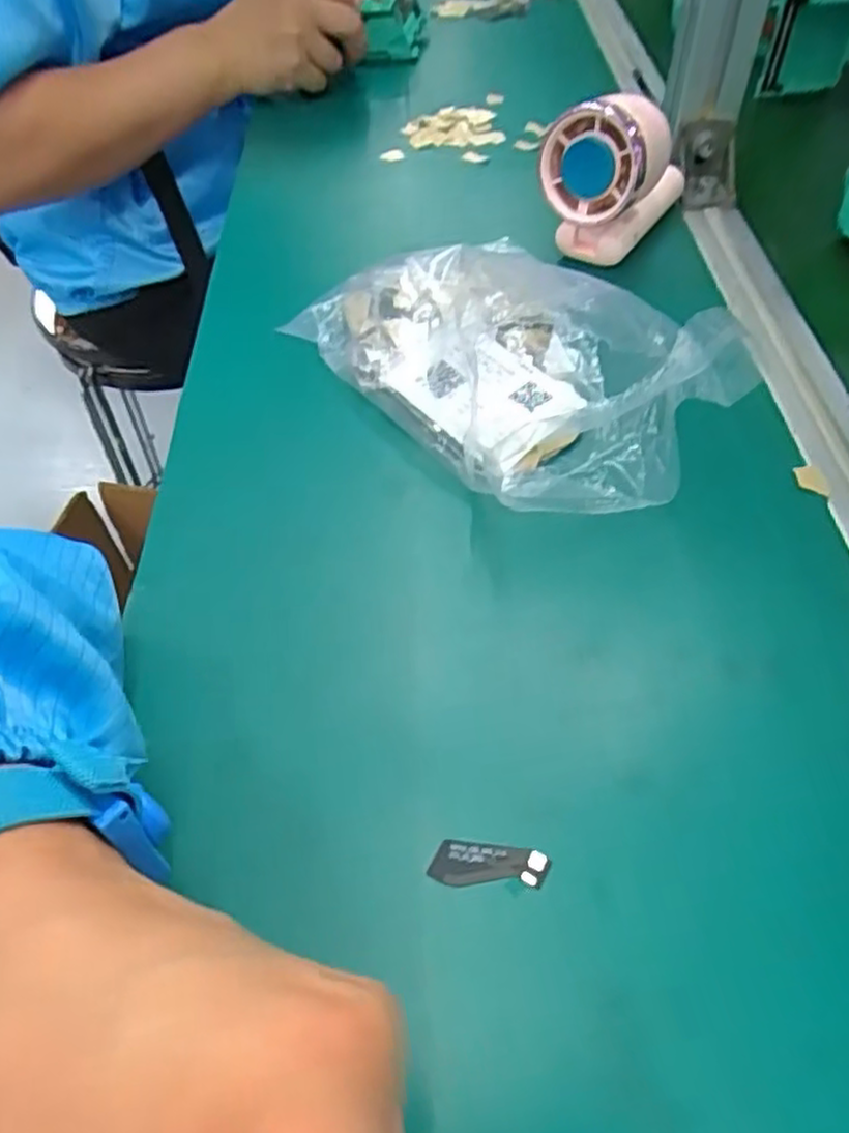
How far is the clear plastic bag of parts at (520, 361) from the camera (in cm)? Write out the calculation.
Opposite edges: (279, 327), (678, 455)
Real size: about 20.3 cm
Size in pixels = sqrt((678 - 279)^2 + (455 - 327)^2) = 419 px
Focal length: about 770 px
Depth = focal length * real size / size in pixels = 770 * 20.3 / 419 = 37.3 cm
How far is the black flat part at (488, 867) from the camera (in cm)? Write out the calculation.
Opposite edges: (431, 860), (547, 874)
Real size: about 3.8 cm
Size in pixels = sqrt((547 - 431)^2 + (874 - 860)^2) = 117 px
Depth = focal length * real size / size in pixels = 770 * 3.8 / 117 = 25.0 cm
